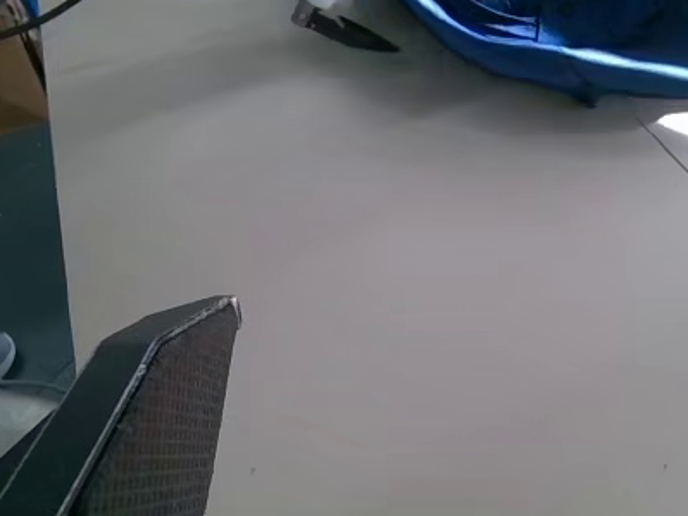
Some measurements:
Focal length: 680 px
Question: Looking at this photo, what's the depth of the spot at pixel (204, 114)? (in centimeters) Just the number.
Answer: 45.1

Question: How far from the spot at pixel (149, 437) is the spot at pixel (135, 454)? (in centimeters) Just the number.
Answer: 0.3

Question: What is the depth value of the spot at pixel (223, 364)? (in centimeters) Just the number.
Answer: 9.7

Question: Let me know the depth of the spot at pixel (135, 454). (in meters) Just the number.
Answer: 0.068

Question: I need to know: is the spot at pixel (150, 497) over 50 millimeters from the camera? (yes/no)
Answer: Yes.

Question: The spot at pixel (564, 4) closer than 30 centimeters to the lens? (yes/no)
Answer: No.

